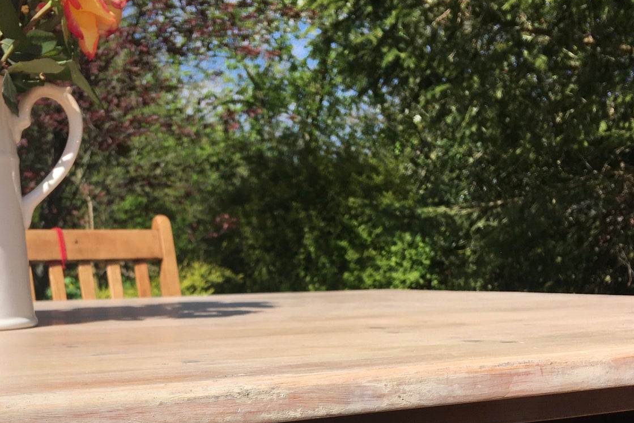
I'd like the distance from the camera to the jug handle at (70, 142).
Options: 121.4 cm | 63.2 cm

121.4 cm

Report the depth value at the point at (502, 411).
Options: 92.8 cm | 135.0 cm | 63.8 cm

92.8 cm

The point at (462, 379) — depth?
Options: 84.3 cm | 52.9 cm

84.3 cm

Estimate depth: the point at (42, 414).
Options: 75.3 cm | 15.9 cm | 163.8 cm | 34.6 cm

75.3 cm

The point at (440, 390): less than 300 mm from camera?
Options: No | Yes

No

